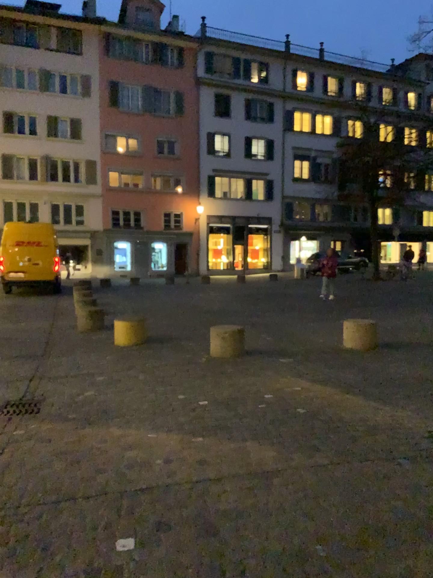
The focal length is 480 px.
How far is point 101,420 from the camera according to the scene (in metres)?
4.11

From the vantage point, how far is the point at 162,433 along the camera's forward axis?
3.76 m

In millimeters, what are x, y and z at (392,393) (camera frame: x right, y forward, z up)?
(1798, 4895, -1120)

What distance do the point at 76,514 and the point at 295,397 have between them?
2.57 m

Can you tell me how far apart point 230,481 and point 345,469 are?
756 millimetres

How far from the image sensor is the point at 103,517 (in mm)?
2539

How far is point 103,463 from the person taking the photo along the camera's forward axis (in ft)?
10.6

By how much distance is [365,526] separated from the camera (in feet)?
7.96

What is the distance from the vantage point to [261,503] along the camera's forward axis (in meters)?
2.65

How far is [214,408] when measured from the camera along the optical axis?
433cm

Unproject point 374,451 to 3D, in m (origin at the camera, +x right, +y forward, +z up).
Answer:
(1.12, 3.40, -1.19)

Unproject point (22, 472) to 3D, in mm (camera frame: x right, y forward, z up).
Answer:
(-1261, 3143, -1234)

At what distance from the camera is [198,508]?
103 inches

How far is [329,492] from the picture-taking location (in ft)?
9.10
